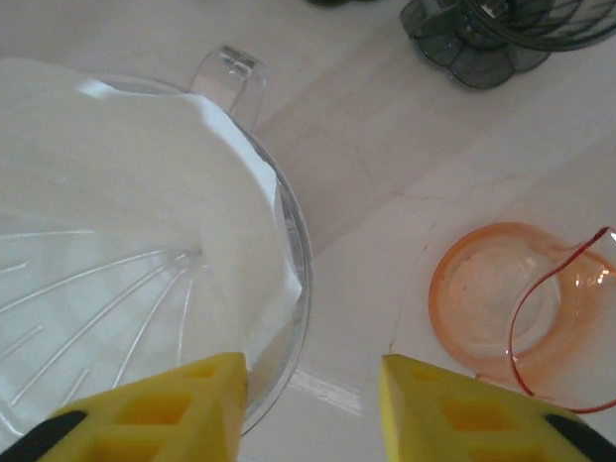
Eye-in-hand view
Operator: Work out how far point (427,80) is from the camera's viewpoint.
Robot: Approximately 0.26 m.
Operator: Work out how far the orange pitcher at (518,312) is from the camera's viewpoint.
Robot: Approximately 0.27 m.
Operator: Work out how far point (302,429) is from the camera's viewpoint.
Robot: Approximately 0.28 m.
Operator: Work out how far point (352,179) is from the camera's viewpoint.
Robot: Approximately 0.27 m.
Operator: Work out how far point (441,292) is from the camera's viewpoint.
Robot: Approximately 0.27 m.
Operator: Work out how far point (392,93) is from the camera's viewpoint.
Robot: Approximately 0.26 m.
